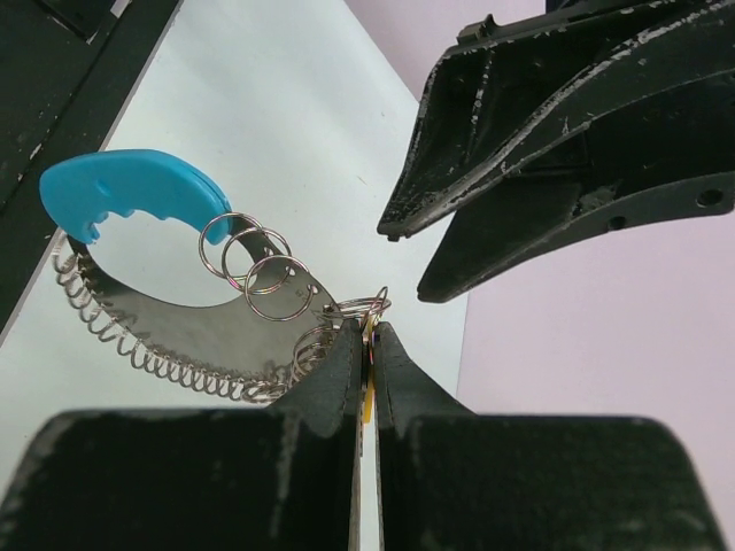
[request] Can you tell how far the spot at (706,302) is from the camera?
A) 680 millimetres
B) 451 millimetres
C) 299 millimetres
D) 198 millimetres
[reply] A) 680 millimetres
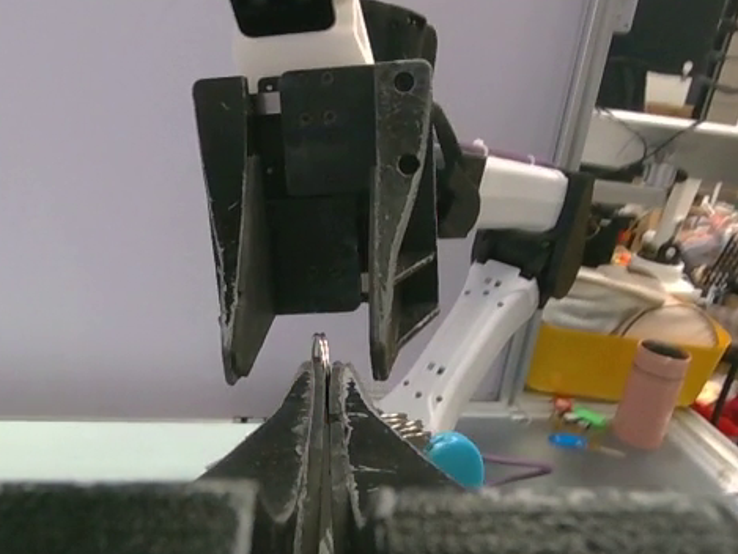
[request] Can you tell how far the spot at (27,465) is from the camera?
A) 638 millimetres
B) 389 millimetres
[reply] A) 638 millimetres
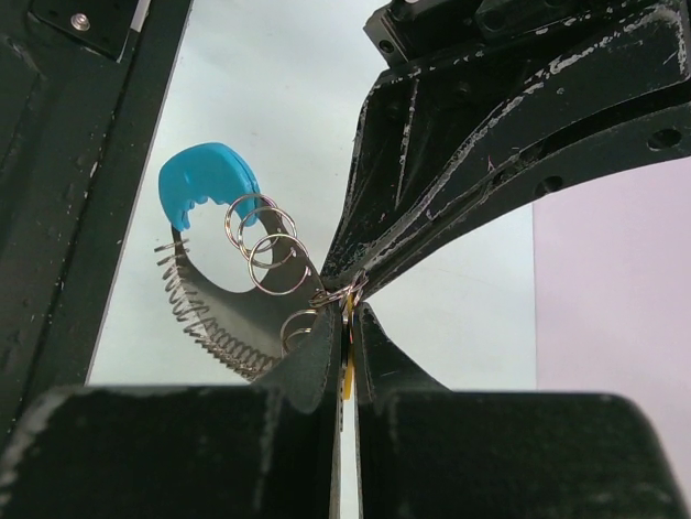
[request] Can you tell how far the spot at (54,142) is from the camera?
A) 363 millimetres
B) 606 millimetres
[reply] A) 363 millimetres
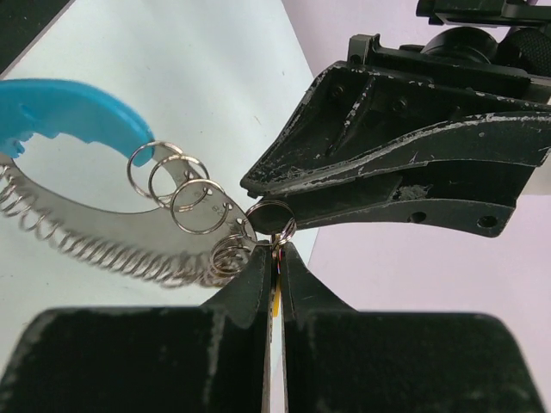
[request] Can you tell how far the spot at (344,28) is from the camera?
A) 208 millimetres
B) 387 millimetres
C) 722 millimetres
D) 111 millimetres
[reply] C) 722 millimetres
